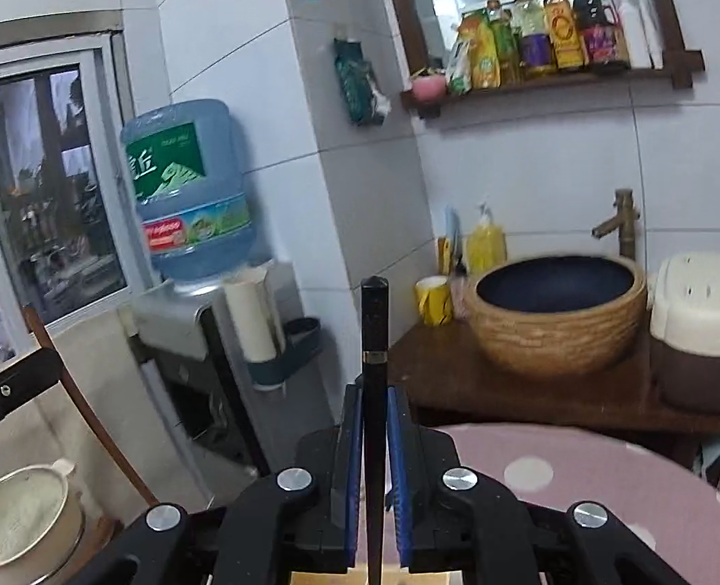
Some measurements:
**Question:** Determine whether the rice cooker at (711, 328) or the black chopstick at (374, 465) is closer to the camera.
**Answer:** black chopstick

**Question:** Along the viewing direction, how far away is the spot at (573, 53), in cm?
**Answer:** 71.8

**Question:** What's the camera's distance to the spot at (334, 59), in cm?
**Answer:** 84.0

